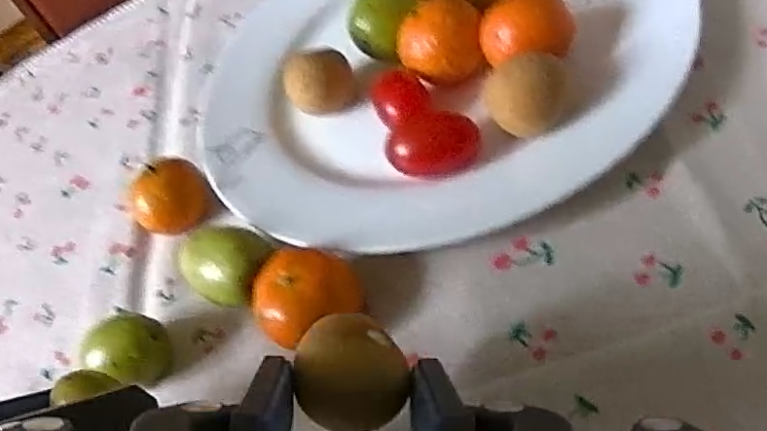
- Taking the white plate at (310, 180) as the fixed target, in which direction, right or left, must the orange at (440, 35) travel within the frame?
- left
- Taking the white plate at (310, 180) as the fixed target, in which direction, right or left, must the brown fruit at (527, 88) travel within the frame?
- left
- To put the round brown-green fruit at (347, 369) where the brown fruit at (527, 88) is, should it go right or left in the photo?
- right
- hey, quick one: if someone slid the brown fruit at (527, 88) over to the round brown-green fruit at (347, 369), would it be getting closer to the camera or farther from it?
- closer
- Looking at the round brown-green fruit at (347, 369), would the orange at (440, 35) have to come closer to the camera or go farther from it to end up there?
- closer
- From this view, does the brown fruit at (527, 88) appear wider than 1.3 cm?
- yes
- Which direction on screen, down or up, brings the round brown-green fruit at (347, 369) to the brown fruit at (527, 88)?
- up
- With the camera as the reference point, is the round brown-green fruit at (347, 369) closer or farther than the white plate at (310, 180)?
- closer
